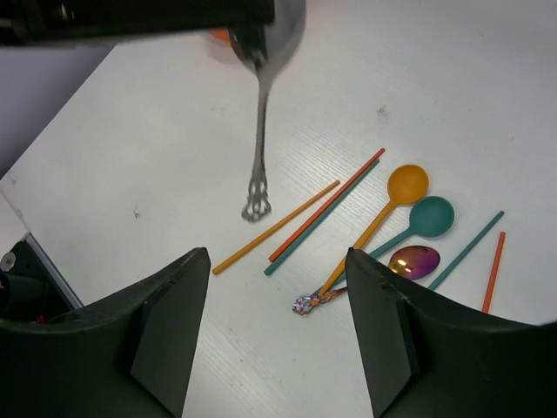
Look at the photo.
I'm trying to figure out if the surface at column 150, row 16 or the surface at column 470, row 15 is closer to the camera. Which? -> the surface at column 150, row 16
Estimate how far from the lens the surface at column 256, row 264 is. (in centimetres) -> 40.7 centimetres
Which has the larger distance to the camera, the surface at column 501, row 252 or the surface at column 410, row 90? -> the surface at column 410, row 90
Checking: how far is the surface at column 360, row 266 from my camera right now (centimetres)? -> 12.2 centimetres
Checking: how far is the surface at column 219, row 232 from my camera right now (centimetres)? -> 43.4 centimetres
